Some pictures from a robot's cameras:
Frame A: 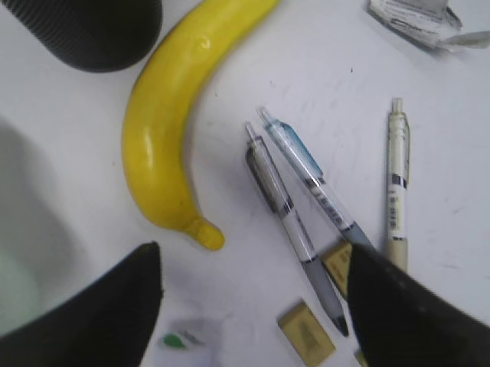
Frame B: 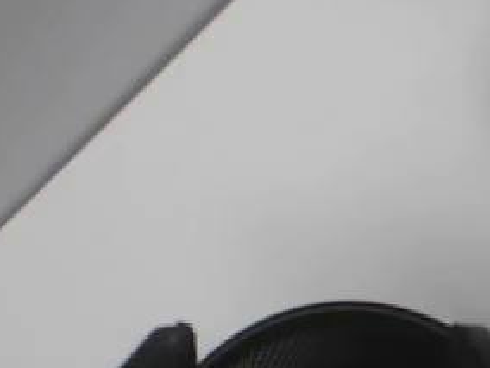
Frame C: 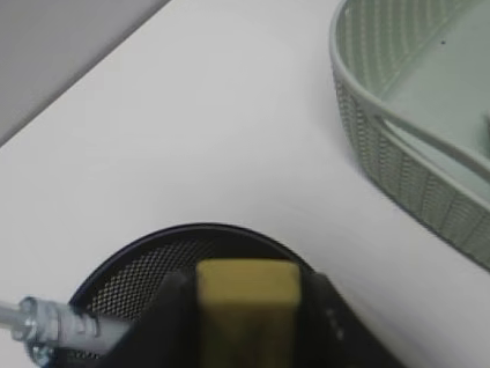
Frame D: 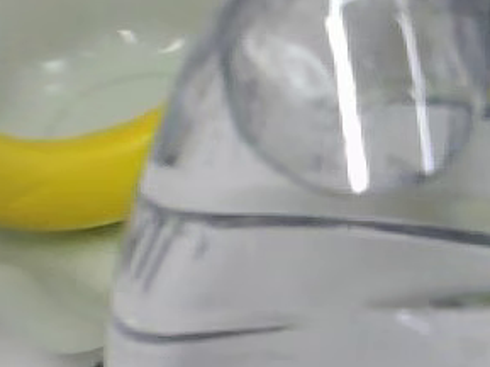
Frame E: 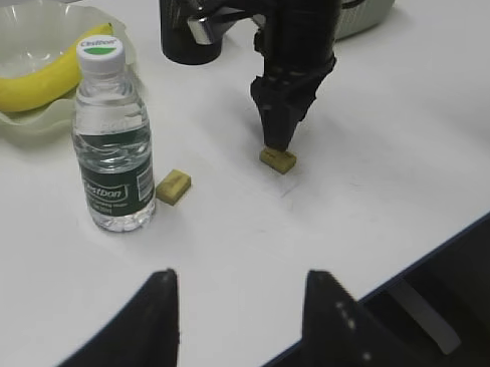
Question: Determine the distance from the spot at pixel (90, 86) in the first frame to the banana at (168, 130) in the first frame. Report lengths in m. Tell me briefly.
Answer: 0.062m

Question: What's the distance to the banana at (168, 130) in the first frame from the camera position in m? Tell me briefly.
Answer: 0.211m or so.

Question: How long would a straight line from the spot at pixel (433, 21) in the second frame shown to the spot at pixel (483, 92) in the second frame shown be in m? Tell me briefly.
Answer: Just about 0.034m.

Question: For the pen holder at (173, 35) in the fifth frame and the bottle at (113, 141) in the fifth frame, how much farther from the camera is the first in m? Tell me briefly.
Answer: 0.232m.

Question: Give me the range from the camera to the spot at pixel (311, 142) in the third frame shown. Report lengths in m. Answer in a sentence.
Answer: Its depth is about 0.276m.

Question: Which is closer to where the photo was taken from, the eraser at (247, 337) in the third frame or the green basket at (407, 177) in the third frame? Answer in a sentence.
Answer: It's the eraser.

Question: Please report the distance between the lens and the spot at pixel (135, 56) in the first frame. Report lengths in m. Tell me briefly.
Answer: About 0.224m from the camera.

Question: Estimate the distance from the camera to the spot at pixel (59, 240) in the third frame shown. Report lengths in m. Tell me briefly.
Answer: Roughly 0.268m.

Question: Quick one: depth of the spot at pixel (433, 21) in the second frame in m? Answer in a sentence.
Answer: The camera is 0.294m from the spot at pixel (433, 21) in the second frame.

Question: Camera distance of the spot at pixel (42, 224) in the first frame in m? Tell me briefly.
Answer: Around 0.223m.

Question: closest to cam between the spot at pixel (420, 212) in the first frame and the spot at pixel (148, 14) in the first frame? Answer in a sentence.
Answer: The spot at pixel (148, 14) in the first frame is closest.

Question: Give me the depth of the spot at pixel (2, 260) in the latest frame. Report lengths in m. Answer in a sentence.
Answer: The camera is 0.402m from the spot at pixel (2, 260) in the latest frame.

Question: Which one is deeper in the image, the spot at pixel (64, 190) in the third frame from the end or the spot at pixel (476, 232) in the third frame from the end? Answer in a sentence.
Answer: The spot at pixel (64, 190) in the third frame from the end is further away.

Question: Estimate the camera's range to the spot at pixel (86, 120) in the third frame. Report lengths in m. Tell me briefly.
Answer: Estimated at 0.294m.

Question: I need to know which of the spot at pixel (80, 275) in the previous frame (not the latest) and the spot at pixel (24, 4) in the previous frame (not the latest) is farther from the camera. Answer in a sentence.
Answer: That would be the spot at pixel (24, 4) in the previous frame (not the latest).

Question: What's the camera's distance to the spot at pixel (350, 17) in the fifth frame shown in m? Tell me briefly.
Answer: Somewhere near 0.635m.

